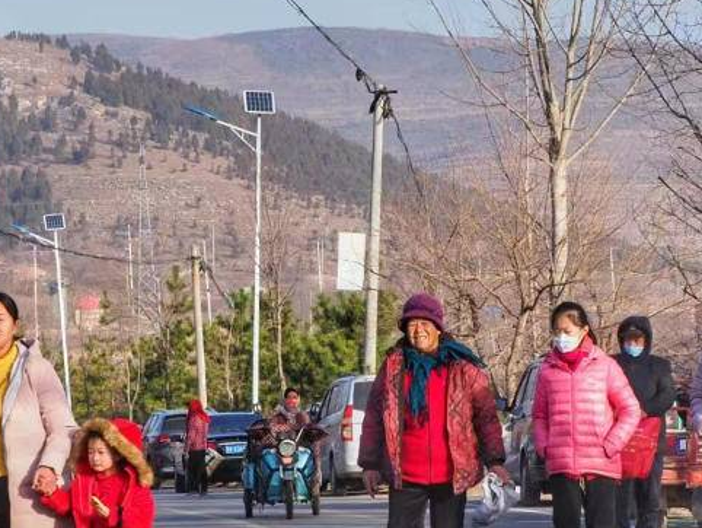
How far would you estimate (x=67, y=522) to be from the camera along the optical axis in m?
11.6

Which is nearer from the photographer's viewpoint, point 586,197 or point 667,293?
point 586,197

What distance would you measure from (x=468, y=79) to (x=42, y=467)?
1319 inches

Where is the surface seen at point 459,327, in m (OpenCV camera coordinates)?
(2.29, 1.34, 49.89)

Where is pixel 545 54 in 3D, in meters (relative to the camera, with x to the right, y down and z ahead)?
(3.42, -3.67, 41.88)

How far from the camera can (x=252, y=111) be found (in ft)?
245

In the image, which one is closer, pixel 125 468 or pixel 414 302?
pixel 125 468

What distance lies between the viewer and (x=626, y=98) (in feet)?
88.1

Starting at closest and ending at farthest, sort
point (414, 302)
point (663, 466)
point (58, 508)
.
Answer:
point (58, 508), point (414, 302), point (663, 466)

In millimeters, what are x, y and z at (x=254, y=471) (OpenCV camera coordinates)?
(-1267, 2717, 30793)

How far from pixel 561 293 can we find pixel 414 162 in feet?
51.2

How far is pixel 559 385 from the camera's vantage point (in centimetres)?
1401

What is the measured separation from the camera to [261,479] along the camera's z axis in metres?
30.7

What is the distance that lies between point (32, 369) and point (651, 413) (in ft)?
28.6

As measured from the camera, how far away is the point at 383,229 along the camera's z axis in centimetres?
6270

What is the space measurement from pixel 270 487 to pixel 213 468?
15.3m

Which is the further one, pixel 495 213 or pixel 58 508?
pixel 495 213

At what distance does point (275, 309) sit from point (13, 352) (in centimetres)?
6594

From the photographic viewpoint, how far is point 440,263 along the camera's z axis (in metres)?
51.2

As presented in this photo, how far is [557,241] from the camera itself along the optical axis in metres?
41.6

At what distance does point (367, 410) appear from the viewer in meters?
13.8

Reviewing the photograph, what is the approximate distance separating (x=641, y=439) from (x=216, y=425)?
2734cm

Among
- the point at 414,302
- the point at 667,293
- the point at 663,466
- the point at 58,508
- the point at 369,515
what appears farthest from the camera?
the point at 667,293
